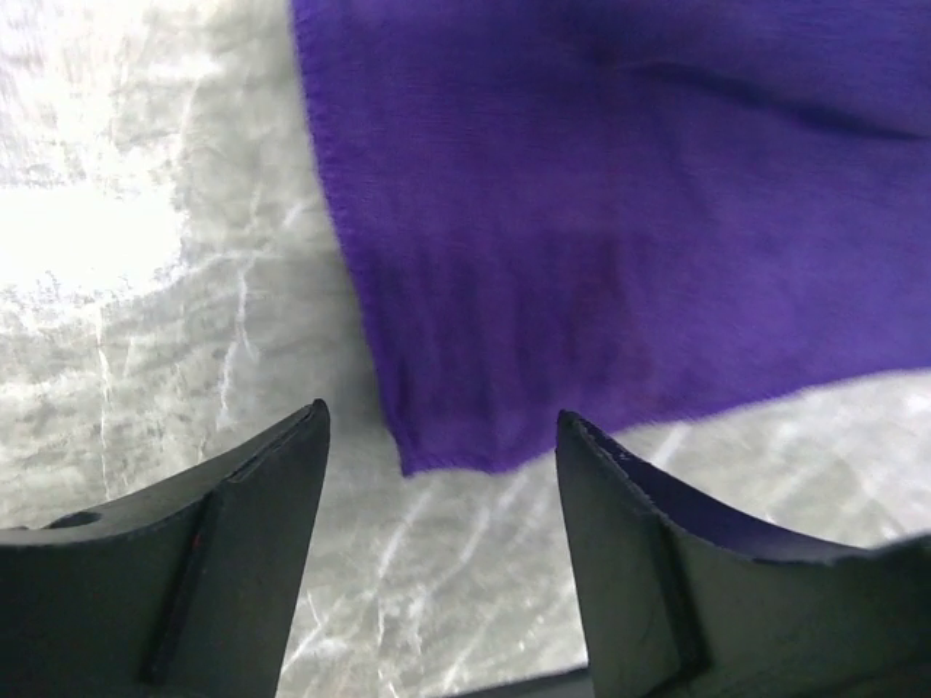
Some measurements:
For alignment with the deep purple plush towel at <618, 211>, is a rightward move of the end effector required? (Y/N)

Y

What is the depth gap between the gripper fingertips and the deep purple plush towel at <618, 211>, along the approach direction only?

51 mm

